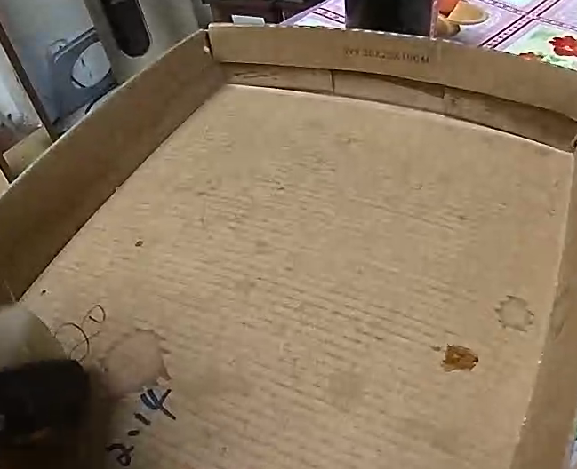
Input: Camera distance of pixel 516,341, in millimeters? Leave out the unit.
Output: 164
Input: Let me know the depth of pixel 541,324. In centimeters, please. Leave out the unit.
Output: 17
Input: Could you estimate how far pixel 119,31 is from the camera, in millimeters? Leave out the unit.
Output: 1784
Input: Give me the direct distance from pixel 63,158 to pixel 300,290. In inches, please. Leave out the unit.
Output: 5
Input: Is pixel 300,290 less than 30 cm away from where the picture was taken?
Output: Yes.
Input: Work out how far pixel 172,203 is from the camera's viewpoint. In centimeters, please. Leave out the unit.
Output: 23
